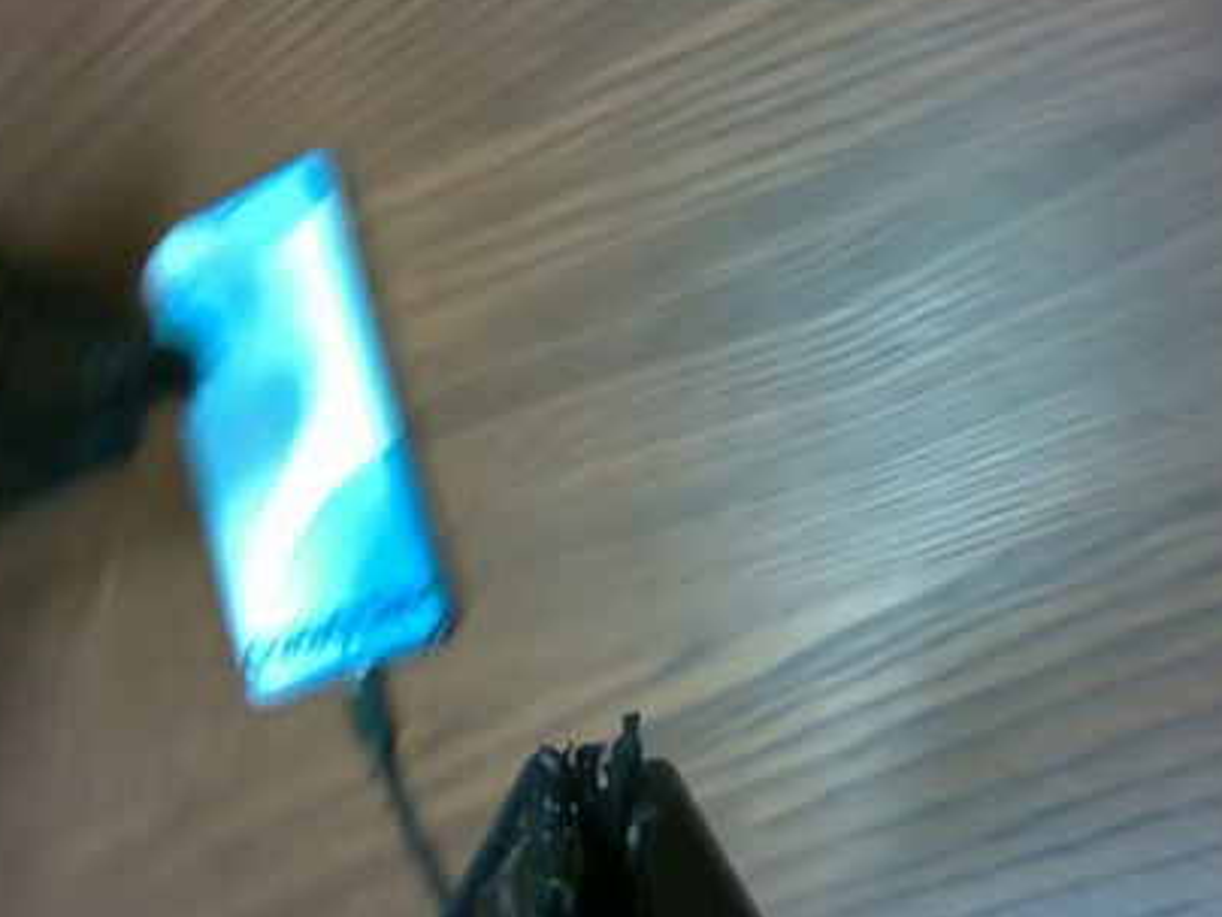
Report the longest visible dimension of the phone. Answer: ~6.2 inches.
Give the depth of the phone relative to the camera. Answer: ~11.6 inches.
